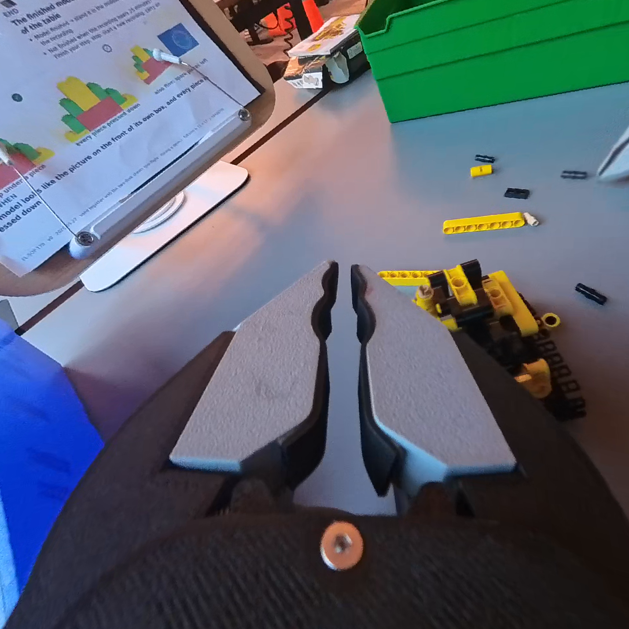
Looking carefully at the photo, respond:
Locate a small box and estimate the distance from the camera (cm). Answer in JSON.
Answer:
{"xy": [325, 50], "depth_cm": 48.7}

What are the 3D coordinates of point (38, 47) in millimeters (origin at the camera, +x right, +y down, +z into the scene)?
(-223, -219, 302)

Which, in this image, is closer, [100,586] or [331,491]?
[100,586]

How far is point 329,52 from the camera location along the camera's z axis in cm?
48.3

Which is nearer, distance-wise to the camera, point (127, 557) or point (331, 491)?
point (127, 557)

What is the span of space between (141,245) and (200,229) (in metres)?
0.07

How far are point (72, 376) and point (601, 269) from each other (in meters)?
0.40

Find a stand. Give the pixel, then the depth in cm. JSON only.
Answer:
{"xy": [74, 82], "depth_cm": 31.2}

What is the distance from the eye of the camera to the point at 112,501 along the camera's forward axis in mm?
63

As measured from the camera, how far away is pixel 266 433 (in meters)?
0.07

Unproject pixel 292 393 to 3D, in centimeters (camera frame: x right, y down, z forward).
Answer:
(-0.4, 1.7, 7.9)

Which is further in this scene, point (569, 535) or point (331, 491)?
point (331, 491)

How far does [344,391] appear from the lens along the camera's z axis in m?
0.22

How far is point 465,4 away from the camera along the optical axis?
0.912ft

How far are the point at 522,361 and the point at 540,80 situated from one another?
31.7 centimetres

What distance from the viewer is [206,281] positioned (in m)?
0.34

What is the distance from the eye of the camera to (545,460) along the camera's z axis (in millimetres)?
62

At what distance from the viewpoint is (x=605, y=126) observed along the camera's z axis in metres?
0.26

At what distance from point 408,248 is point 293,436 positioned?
0.22 meters
